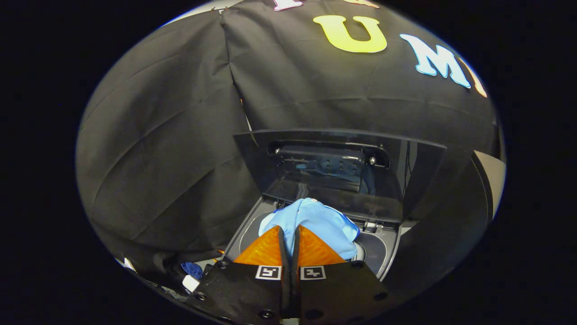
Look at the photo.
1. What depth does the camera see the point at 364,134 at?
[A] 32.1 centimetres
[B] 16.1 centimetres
B
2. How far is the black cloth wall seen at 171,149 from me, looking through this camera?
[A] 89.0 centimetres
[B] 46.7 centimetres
B
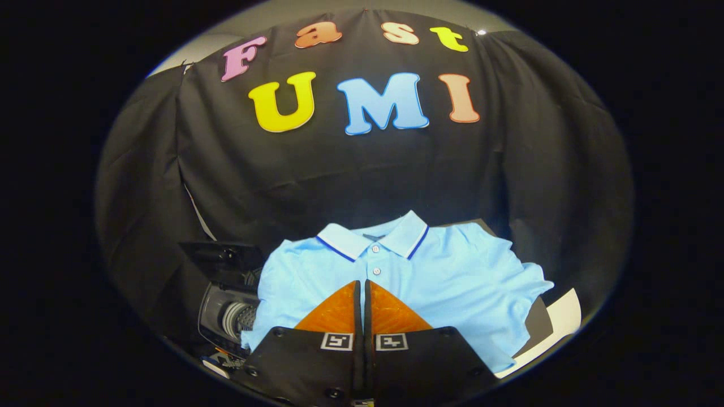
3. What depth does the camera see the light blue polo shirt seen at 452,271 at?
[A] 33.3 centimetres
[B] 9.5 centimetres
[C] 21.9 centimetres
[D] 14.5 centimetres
C
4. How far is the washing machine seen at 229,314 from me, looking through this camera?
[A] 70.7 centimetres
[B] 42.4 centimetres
B
